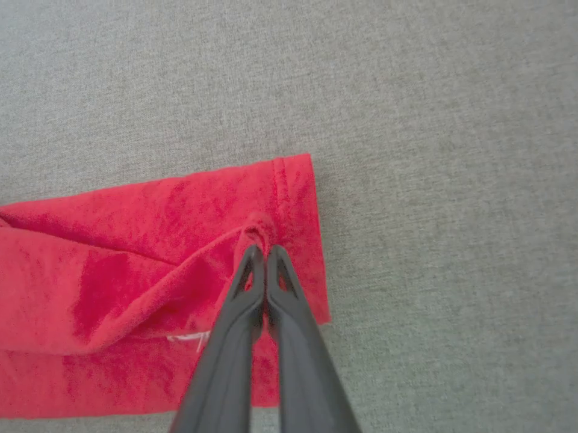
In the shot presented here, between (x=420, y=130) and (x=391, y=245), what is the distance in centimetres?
5.7

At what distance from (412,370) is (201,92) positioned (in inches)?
6.77

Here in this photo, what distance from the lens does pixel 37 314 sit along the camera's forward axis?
0.410 ft

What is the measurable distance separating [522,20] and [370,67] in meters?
0.083

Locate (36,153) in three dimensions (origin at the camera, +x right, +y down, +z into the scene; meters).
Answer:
(-0.156, -0.039, 0.169)

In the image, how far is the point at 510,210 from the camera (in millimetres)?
135

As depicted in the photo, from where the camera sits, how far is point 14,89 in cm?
19.0

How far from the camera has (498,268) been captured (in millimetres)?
132

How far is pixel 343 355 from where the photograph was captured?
13.3cm

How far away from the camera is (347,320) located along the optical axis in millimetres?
134

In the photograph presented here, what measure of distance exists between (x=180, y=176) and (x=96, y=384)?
0.108 meters

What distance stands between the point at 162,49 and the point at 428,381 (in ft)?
0.737

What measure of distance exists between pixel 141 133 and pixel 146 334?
10.6 cm

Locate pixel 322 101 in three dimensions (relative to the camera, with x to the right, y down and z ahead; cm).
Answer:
(1.7, -5.9, 15.3)

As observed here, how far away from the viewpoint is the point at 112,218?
0.136m

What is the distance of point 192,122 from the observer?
15.9cm

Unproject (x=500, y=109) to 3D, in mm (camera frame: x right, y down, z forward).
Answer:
(99, -50, 144)

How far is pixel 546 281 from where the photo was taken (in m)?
0.130

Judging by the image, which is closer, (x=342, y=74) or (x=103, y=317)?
(x=103, y=317)

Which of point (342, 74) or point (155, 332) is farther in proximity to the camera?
point (342, 74)
